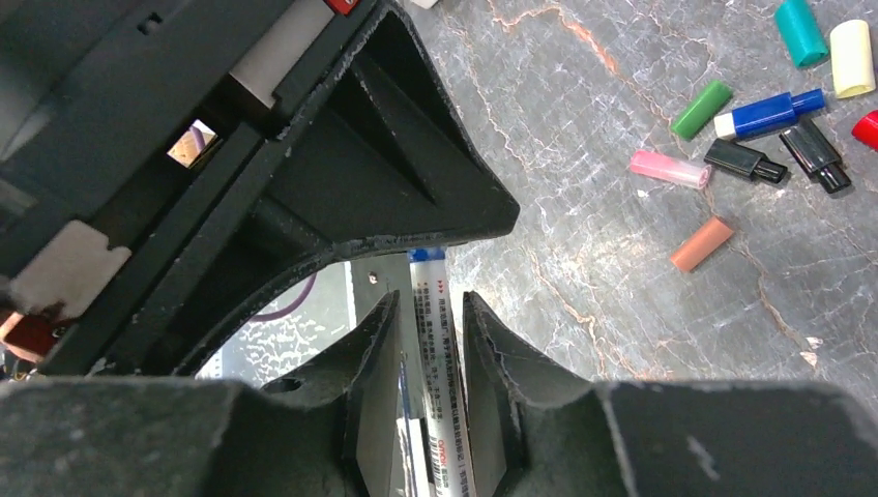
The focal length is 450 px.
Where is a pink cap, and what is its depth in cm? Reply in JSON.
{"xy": [653, 165], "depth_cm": 24.3}
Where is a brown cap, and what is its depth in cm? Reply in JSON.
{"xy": [711, 235], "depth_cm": 22.2}
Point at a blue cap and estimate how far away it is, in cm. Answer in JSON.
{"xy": [809, 103], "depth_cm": 19.9}
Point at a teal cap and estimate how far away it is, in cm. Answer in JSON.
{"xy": [802, 35], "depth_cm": 20.3}
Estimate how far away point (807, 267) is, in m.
0.201
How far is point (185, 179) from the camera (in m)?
0.078
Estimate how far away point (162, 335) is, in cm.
7.5
